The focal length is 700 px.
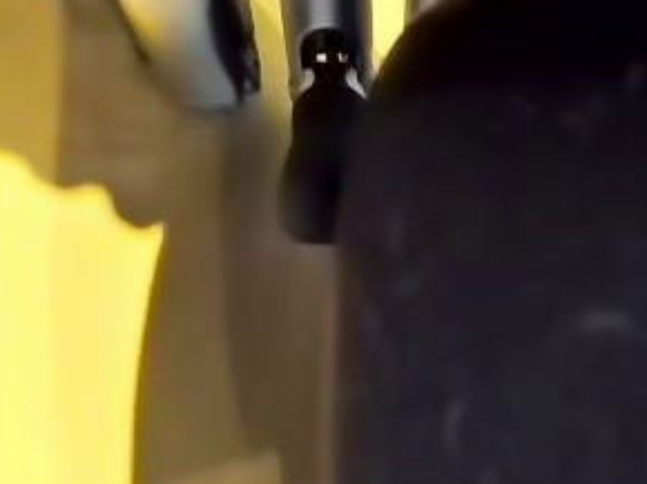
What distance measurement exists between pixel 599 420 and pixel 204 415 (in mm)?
89

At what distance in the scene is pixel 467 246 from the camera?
63 mm

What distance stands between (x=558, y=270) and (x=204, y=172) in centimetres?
9.2

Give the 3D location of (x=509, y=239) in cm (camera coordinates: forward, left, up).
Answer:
(6.1, -1.7, 0.0)

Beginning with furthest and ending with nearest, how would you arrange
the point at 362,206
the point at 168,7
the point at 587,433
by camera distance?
1. the point at 168,7
2. the point at 362,206
3. the point at 587,433

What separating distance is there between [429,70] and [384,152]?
0.010 metres

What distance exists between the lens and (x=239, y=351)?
0.133 meters

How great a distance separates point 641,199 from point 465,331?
1.9 centimetres

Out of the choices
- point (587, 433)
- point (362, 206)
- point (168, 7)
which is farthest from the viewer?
point (168, 7)

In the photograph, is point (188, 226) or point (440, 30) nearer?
point (440, 30)

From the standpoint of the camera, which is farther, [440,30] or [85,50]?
[85,50]

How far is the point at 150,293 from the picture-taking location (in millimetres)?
130

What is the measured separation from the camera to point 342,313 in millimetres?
71

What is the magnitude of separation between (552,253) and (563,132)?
0.039ft

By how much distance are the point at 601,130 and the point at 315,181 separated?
0.059 m

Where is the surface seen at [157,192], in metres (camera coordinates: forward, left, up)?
(0.134, 0.030, 0.009)

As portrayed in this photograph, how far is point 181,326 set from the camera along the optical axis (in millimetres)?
131

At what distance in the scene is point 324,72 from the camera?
0.411 ft

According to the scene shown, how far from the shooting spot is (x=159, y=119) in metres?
0.138

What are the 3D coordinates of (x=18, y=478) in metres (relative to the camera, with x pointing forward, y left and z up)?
(0.115, 0.047, -0.037)

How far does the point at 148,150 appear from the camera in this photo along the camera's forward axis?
136 millimetres

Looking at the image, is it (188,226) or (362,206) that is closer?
(362,206)

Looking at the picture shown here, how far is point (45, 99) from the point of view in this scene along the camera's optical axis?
13.4 cm
